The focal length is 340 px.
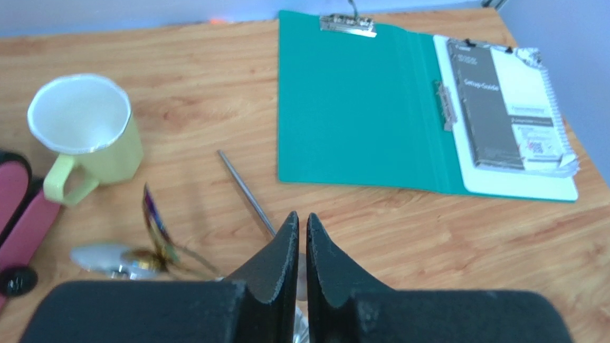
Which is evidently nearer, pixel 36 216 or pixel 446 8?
pixel 36 216

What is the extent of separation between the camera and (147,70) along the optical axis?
18.61 inches

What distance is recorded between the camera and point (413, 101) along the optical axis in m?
0.557

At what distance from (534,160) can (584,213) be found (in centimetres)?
12.0

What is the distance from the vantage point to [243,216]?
0.422 metres

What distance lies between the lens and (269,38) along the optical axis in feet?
1.793

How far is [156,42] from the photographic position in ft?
1.626

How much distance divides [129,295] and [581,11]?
0.811m

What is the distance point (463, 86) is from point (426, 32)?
130mm

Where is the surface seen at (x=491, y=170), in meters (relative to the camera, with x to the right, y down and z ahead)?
(0.291, -0.002, 0.534)

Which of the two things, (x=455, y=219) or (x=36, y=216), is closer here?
(x=36, y=216)

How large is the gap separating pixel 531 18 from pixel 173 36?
0.675 meters

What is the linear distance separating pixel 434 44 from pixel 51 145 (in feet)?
1.971

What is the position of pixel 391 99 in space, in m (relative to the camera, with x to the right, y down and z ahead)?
(0.137, -0.114, 0.546)

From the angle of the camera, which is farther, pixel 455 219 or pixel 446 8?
pixel 446 8

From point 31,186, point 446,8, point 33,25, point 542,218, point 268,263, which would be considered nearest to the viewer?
point 268,263

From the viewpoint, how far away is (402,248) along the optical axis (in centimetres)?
45.3

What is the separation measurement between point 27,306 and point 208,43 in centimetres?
39.6

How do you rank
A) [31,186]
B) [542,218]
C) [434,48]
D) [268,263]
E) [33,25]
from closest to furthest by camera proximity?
[268,263] < [31,186] < [33,25] < [542,218] < [434,48]

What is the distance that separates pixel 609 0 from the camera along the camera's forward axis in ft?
1.848

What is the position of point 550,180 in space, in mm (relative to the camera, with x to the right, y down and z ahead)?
(404, 15, 558)

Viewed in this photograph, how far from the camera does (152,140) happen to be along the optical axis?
1.427 feet

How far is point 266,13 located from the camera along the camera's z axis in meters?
0.568
